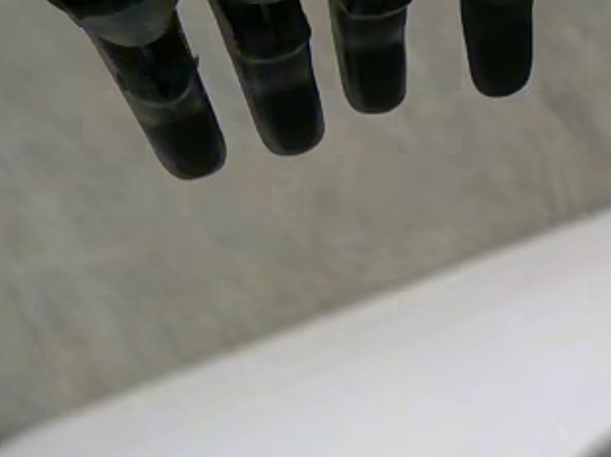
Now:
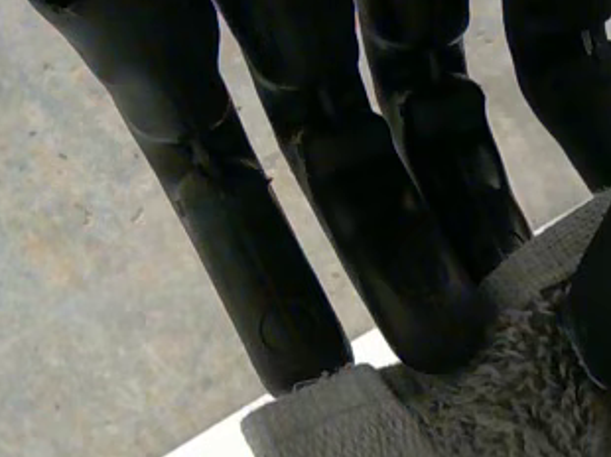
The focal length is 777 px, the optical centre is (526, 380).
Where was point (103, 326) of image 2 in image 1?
[211, 238]
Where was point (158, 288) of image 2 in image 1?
[257, 216]
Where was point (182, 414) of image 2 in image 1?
[258, 318]
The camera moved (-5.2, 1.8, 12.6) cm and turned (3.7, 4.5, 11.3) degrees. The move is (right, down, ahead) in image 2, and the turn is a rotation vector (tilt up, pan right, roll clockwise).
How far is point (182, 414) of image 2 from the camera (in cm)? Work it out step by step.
Same point in image 1: (258, 318)
Lens distortion: small
Without the rotation = (258, 318) rotated by (-3.7, -4.5, -11.3) degrees = (186, 428)
Shift in y = 428 - 414 = 14 px
Pixels from centre = 428 - 380 = 48 px
Depth = (focal length * move down - pixels from centre * move ahead) / shift = (777 * 1.8 - 48 * 12.6) / 14 = (1398.6 - 604.8) / 14 = 793.8 / 14 = 56.7 cm
